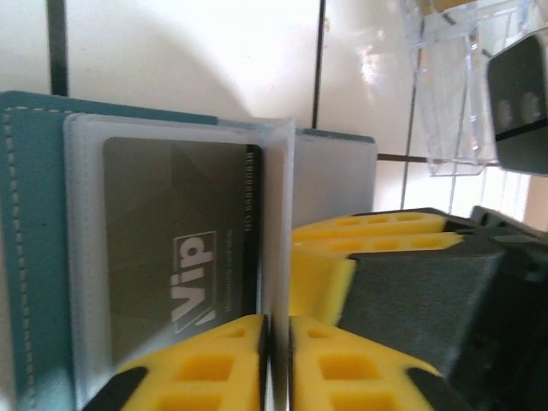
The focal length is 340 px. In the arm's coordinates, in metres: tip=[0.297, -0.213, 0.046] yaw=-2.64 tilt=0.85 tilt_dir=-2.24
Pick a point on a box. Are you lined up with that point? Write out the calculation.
Box: at (445, 94)
Where the gripper would land if lowered vertically: (218, 301)
Gap right in the picture ~ 0.214 m
Gap up in the picture ~ 0.091 m
Picture right, in the arm's axes = (cos(yaw), sin(yaw)) = (cos(-2.64), sin(-2.64)) = (-0.877, -0.481)
Picture up, in the arm's axes = (-sin(yaw), cos(yaw)) = (0.481, -0.877)
Move = gap right * picture right + gap up * picture up = 0.214 * (-0.877, -0.481) + 0.091 * (0.481, -0.877) = (-0.144, -0.183) m
Goal = tip + move = (0.297, -0.213) + (-0.144, -0.183) = (0.153, -0.396) m
Distance to move = sqrt((-0.144)**2 + (-0.183)**2) = 0.233 m
Lined up (within 0.02 m)? 0.233 >= 0.02, so no
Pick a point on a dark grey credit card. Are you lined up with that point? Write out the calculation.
Dark grey credit card: at (180, 257)
Where the gripper would land if lowered vertically: (218, 301)
Gap right in the picture ~ -0.013 m
Gap up in the picture ~ 0.018 m
Picture right, in the arm's axes = (cos(yaw), sin(yaw)) = (cos(-2.64), sin(-2.64)) = (-0.877, -0.481)
Picture up, in the arm's axes = (-sin(yaw), cos(yaw)) = (0.481, -0.877)
Move = gap right * picture right + gap up * picture up = -0.013 * (-0.877, -0.481) + 0.018 * (0.481, -0.877) = (0.020, -0.010) m
Goal = tip + move = (0.297, -0.213) + (0.020, -0.010) = (0.317, -0.223) m
Distance to move = sqrt(0.020**2 + (-0.010)**2) = 0.022 m
Lined up (within 0.02 m)? 0.022 >= 0.02, so no
